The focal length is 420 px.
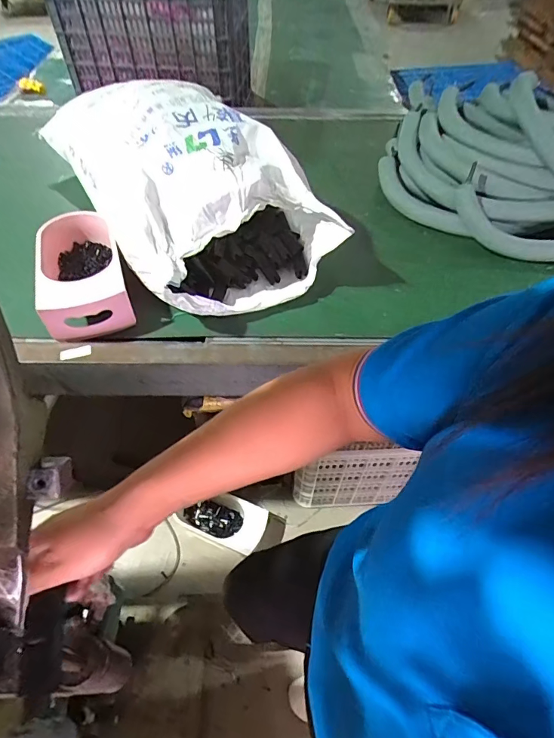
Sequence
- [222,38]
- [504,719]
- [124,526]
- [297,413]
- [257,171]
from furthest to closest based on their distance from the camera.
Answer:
[222,38], [257,171], [297,413], [124,526], [504,719]

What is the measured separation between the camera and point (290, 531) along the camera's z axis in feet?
4.552

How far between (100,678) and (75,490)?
1.238m

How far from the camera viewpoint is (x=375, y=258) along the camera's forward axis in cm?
101.8

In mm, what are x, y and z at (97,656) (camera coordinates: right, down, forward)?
(-170, 272, 400)

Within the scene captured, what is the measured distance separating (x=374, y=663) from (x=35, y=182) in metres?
1.393

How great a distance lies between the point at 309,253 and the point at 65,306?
1.561ft

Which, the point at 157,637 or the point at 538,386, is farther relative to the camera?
the point at 157,637

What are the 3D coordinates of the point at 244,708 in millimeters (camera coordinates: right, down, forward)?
(-85, 881, 1094)

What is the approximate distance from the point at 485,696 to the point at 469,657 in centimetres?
1.4

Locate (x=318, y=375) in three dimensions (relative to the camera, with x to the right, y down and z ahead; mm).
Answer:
(37, 6, 383)

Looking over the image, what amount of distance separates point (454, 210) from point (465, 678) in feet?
3.611

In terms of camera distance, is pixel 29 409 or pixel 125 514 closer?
pixel 29 409

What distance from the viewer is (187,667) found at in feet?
3.546

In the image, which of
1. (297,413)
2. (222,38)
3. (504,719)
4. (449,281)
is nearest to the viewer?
(504,719)

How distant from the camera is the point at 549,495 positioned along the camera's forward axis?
7.00 inches

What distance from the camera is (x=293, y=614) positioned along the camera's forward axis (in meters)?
0.622

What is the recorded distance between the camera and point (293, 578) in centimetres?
61.9

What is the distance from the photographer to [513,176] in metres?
1.044

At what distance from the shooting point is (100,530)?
1.024ft

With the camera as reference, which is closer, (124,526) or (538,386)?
(538,386)

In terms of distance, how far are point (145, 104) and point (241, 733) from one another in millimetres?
1468

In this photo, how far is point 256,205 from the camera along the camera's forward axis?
755 millimetres
